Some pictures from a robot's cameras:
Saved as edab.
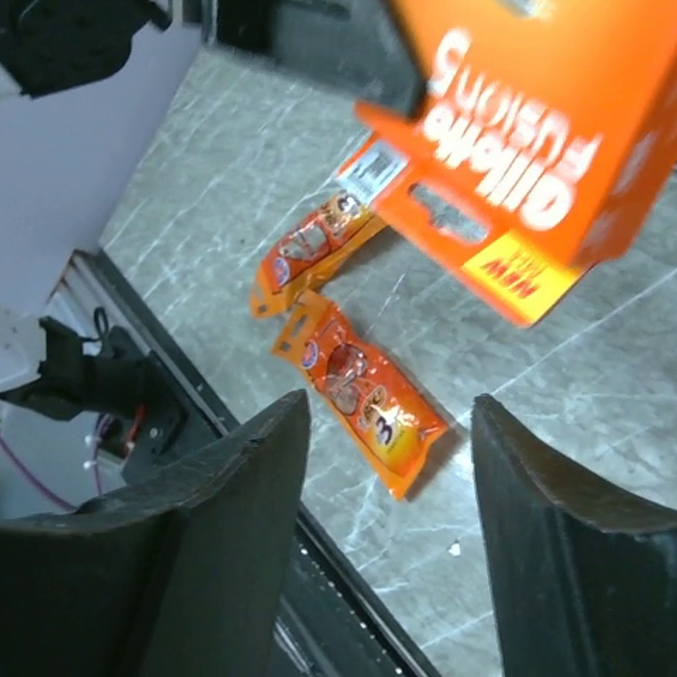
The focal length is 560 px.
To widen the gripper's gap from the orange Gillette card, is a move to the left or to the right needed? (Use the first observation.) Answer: Left.
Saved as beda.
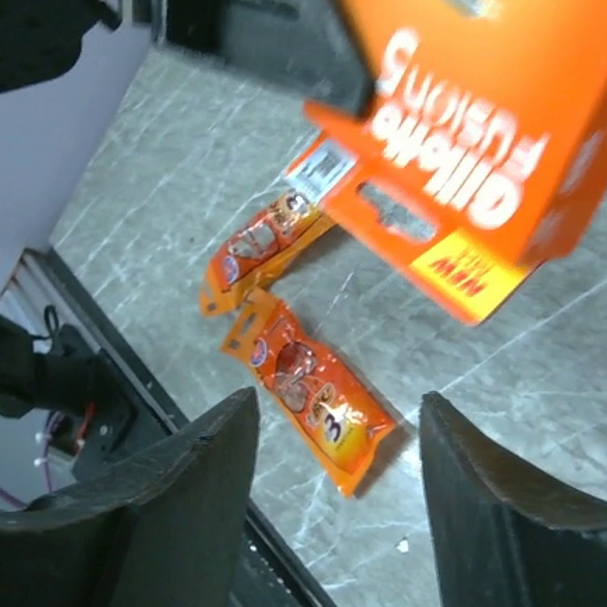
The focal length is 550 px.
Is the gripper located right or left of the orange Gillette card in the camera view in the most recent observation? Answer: Left.
